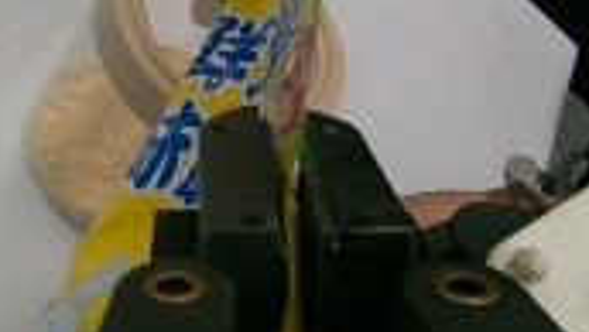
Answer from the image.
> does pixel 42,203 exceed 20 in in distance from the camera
No
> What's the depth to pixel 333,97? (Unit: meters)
Around 0.234 m
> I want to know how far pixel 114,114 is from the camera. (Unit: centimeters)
Around 27.4 cm
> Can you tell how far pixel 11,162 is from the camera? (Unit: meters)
Around 0.262 m
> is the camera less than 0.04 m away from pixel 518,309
No
